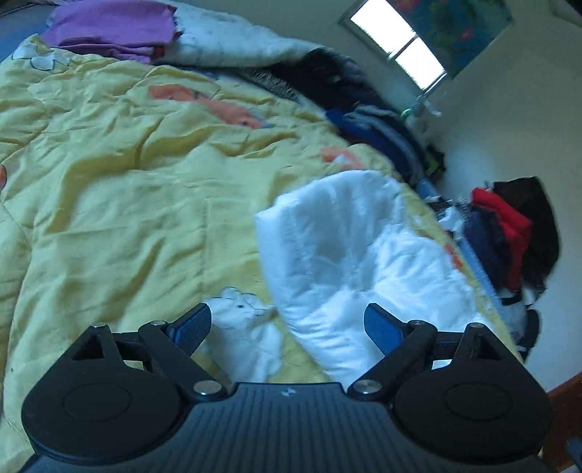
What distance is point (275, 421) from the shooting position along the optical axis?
0.048 metres

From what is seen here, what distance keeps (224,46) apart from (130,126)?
47.1cm

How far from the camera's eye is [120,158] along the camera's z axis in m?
0.194

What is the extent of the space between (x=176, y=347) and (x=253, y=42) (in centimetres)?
84.2

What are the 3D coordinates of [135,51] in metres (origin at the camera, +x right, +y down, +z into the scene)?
(-0.273, -0.340, 0.340)

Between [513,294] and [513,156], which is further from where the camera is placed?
[513,156]

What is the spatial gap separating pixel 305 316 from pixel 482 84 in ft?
10.318

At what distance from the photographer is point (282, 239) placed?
172 mm

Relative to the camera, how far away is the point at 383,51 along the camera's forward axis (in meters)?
1.664

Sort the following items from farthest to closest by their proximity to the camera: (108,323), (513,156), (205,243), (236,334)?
(513,156) > (205,243) > (236,334) > (108,323)

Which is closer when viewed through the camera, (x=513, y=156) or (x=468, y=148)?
(x=513, y=156)

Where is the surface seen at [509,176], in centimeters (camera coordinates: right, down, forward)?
(199.0, -58.4, 179.1)

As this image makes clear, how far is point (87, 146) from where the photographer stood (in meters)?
0.183

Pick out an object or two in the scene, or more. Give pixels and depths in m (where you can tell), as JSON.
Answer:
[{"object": "garment", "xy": [349, 262]}, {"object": "yellow quilt", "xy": [108, 189], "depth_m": 0.172}]

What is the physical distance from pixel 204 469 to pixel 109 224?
0.170 meters

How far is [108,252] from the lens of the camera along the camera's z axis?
14.6 cm

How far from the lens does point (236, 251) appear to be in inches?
8.52

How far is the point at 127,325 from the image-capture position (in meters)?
0.131
